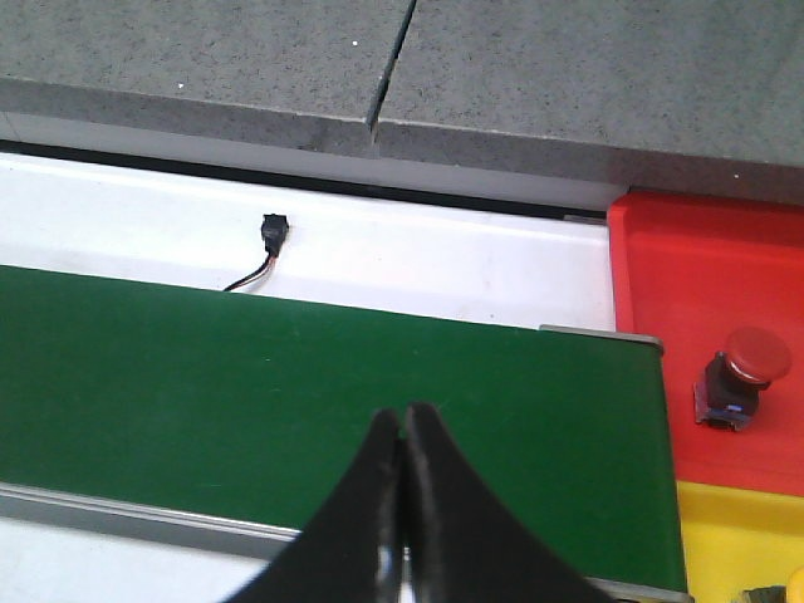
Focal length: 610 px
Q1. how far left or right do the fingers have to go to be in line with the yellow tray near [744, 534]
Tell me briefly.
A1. Roughly 207 millimeters to the right for the yellow tray.

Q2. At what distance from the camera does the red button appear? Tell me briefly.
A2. Around 372 millimeters.

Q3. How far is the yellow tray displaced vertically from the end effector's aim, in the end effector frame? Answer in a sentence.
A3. Nudge it 200 millimeters down.

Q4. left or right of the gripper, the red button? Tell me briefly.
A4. Hmm, right.

